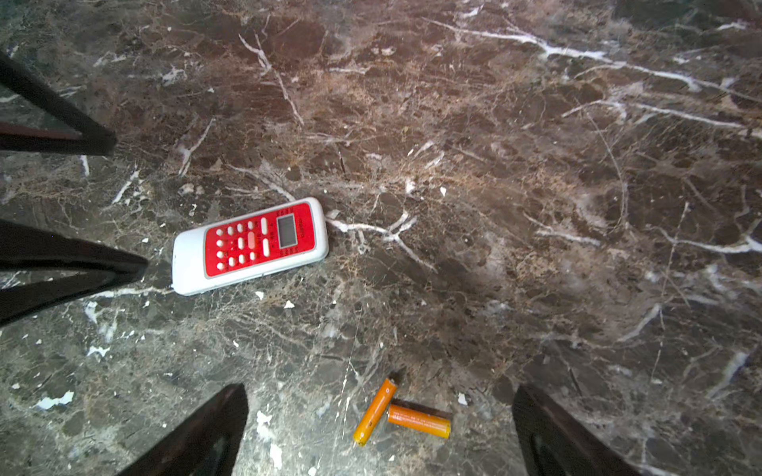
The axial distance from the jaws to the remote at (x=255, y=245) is 14.3 centimetres.
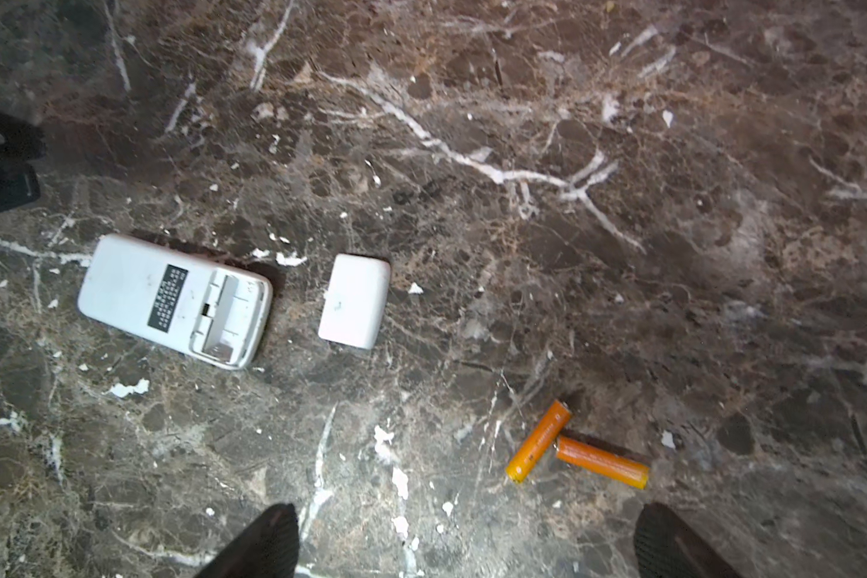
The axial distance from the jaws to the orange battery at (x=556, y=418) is 8.7 centimetres.
